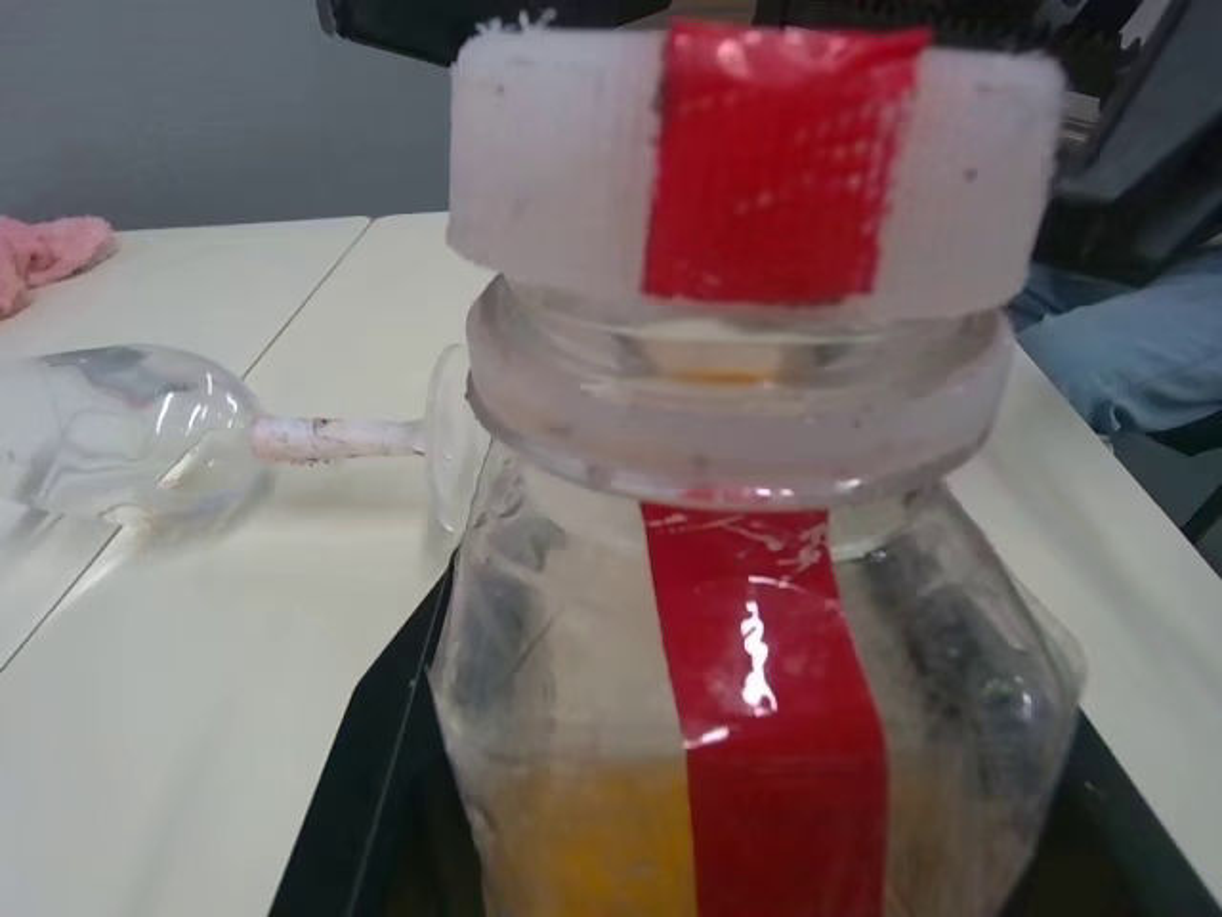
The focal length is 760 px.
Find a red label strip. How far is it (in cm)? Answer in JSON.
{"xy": [783, 119], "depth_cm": 6.2}
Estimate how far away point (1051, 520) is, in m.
0.271
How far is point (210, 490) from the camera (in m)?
0.300
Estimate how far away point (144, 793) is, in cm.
21.0
